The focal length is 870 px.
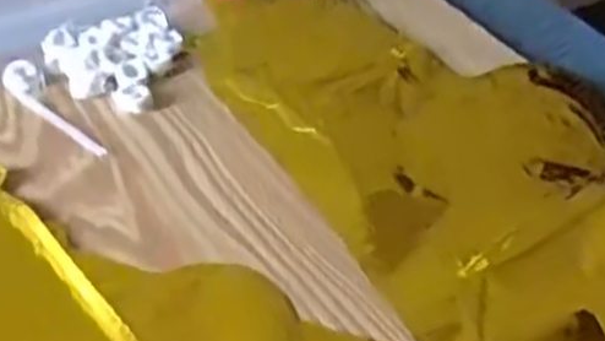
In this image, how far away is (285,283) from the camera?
44.0 centimetres

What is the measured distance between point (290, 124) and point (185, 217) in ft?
0.295

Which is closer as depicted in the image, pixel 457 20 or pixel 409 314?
pixel 409 314

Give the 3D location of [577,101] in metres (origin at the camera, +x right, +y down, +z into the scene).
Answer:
(0.175, -0.044, 0.559)

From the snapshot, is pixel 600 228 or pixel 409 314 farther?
pixel 600 228

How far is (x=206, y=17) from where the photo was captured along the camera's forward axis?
0.583 m

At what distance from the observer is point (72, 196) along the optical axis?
46.9cm

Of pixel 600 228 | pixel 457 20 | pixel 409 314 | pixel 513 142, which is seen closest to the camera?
pixel 409 314

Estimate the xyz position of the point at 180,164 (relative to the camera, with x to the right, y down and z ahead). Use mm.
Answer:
(-69, -3, 494)

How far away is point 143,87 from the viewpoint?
0.535 metres

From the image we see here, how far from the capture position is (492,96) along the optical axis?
55.6cm

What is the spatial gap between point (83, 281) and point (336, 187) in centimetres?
14.5

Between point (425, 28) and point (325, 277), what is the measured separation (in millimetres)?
235

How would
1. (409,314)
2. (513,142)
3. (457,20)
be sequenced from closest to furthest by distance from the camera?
1. (409,314)
2. (513,142)
3. (457,20)

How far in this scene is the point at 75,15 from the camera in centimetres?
58.6

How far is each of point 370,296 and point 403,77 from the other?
17.3cm

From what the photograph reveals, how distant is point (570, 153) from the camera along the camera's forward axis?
521 mm

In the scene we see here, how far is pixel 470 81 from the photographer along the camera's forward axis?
564mm

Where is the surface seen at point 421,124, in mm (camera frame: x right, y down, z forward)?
(73, -28, 535)

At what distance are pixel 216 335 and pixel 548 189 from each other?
0.211 meters

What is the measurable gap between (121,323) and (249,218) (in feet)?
0.307

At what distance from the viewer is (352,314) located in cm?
42.6
